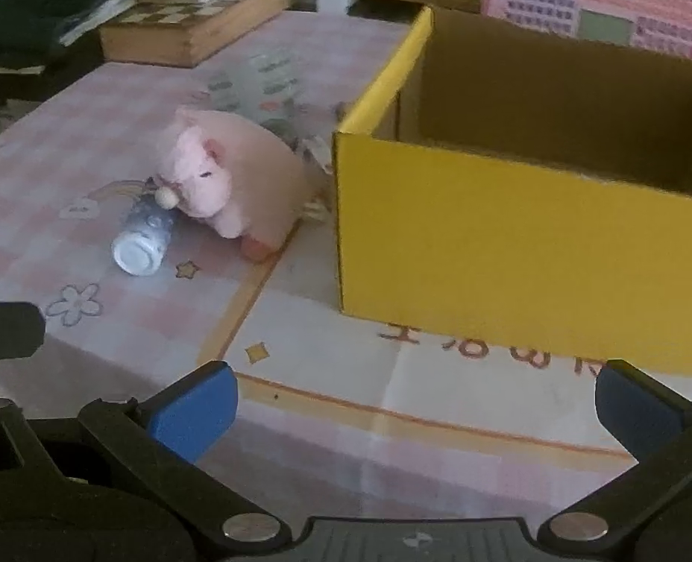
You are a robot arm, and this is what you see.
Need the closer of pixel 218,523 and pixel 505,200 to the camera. pixel 218,523
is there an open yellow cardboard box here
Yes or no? Yes.
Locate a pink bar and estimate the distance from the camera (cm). Not found.
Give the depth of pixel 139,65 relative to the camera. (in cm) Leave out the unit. 60.5
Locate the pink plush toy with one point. 231,177
